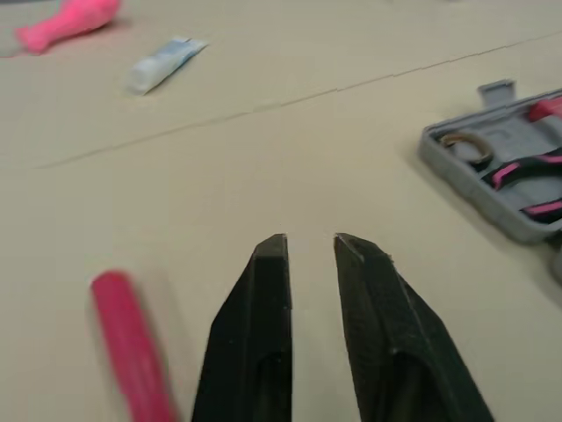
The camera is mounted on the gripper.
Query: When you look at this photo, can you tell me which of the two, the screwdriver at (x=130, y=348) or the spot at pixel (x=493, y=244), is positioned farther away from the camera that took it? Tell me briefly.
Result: The spot at pixel (x=493, y=244) is deeper.
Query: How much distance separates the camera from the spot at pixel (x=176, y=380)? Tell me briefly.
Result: Estimated at 16.7 centimeters.
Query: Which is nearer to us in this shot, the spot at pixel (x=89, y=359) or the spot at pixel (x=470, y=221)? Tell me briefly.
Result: The spot at pixel (x=89, y=359) is in front.
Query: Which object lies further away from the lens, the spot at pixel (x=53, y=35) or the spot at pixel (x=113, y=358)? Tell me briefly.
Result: Looks like the spot at pixel (x=53, y=35).
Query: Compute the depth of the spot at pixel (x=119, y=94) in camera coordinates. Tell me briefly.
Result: 35.7 centimeters.
